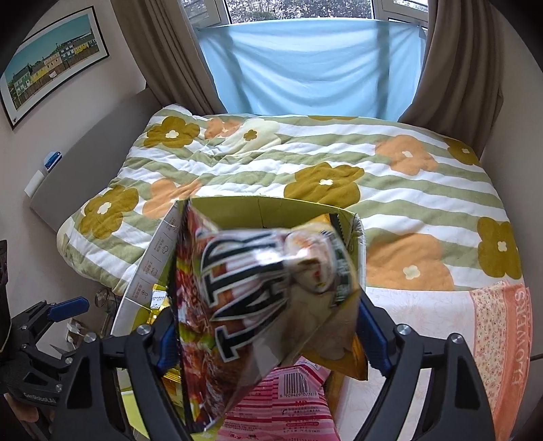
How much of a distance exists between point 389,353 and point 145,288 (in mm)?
264

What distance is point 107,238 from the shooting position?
0.63 m

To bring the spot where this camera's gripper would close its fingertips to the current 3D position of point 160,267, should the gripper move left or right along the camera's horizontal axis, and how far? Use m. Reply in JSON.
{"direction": "left", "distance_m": 0.149}

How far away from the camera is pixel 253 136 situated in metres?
0.89

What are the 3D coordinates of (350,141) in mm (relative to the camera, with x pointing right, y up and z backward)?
(332, 380, -784)

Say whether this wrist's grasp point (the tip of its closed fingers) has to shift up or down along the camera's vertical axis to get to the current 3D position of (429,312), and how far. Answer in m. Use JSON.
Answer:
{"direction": "down", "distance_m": 0.089}

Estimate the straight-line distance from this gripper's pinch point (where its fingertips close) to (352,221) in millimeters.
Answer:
130

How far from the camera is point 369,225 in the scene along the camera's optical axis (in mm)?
534

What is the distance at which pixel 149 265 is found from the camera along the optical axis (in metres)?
0.23

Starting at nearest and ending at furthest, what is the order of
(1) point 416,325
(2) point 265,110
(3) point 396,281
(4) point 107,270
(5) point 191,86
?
(1) point 416,325, (3) point 396,281, (4) point 107,270, (5) point 191,86, (2) point 265,110

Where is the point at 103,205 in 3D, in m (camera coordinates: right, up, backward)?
(-0.748, 0.117, -0.695)

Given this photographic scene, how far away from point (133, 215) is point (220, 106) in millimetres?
923

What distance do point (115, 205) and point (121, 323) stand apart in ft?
2.46

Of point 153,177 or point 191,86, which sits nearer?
point 153,177

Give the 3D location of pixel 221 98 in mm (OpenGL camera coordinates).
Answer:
(-354, 920, -1203)

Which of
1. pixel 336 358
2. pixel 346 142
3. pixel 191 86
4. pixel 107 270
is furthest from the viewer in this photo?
pixel 191 86

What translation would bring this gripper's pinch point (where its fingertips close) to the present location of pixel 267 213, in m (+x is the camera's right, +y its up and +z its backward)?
(-0.007, 0.059, -0.137)

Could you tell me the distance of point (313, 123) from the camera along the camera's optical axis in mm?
889

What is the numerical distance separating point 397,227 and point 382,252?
9.2 cm

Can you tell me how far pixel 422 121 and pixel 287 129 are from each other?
30.90 inches

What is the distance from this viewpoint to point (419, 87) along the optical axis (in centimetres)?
66.3

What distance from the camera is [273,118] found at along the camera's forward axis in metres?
0.94

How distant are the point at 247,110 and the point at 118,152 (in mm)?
884

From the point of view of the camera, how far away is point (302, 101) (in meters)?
1.12

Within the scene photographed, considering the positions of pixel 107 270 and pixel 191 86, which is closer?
pixel 107 270

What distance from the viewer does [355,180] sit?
65.3cm

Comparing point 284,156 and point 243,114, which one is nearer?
point 284,156
